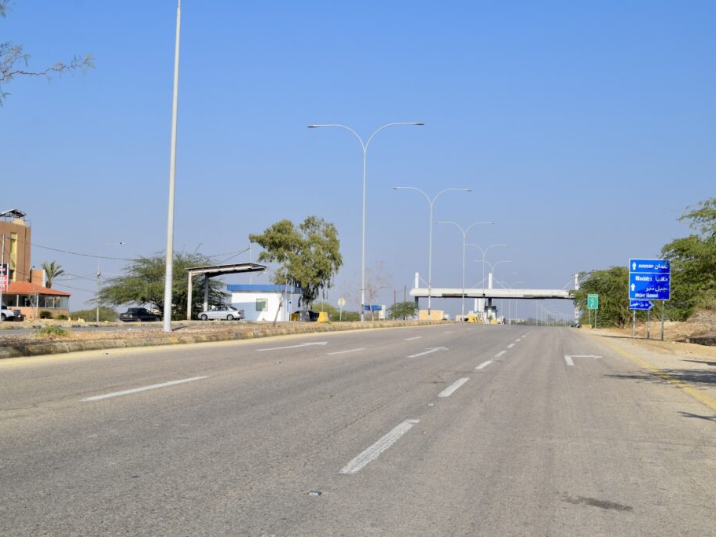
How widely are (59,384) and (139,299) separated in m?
68.2

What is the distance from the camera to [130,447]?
6.41 m

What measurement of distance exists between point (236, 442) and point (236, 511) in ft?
6.85

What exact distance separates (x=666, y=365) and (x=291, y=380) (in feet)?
36.9

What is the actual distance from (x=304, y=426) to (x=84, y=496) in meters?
3.10

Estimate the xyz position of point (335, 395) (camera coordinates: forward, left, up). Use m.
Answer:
(10.20, 0.31, -1.75)

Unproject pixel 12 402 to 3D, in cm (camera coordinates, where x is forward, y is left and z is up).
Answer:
(855, 397, -154)

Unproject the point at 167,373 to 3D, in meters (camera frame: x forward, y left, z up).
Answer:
(12.30, 3.16, -1.74)

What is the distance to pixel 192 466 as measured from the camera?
5847mm

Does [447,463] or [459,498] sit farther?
[447,463]

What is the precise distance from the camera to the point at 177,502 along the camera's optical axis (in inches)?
193

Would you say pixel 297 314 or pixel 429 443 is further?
pixel 297 314

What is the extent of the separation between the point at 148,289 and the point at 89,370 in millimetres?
64460

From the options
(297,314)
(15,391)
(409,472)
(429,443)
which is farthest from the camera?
(297,314)

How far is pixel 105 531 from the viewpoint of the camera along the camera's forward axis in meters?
4.28

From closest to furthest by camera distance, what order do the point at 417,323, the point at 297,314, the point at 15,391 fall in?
the point at 15,391 < the point at 417,323 < the point at 297,314

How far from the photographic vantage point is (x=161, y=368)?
522 inches

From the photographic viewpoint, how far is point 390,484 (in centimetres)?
556

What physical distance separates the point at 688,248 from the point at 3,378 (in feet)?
112

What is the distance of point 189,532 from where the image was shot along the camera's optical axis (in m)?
4.33

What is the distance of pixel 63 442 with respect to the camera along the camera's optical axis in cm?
651

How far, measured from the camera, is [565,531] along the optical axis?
463cm

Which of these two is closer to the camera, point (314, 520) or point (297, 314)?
point (314, 520)
